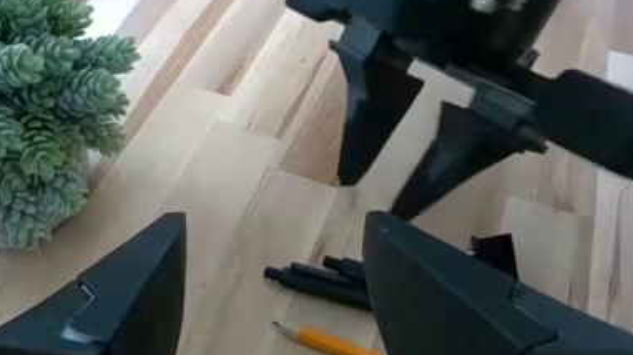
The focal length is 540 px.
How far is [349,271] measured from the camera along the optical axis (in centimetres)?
28.2

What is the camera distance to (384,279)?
97 millimetres

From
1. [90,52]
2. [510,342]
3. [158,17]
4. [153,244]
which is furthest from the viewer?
[158,17]

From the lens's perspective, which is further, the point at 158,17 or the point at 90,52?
the point at 158,17

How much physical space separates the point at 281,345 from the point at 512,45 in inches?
6.68

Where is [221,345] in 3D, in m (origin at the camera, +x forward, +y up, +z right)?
(0.259, -0.081, -0.046)

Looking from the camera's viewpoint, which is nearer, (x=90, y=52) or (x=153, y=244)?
(x=153, y=244)

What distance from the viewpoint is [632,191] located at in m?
0.32

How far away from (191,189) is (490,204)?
0.17 meters

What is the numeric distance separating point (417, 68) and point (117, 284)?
329mm

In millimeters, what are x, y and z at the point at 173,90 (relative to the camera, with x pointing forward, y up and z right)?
(359, 60, -99)

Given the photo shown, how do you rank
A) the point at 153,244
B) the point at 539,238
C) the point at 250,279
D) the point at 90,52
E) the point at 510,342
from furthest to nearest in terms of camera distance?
1. the point at 539,238
2. the point at 250,279
3. the point at 90,52
4. the point at 153,244
5. the point at 510,342

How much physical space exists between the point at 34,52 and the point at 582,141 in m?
0.23

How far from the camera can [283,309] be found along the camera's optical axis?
271mm

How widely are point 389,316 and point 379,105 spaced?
19.0cm

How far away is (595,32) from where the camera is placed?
15.69 inches

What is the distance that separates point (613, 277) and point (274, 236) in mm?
168

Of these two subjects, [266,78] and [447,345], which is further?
[266,78]

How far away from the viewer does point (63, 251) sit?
11.18 inches

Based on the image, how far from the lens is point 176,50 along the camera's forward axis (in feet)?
1.25

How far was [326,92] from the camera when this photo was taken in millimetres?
360

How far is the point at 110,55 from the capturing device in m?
0.23

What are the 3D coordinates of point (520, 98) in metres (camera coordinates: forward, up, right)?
(0.238, 0.034, 0.084)
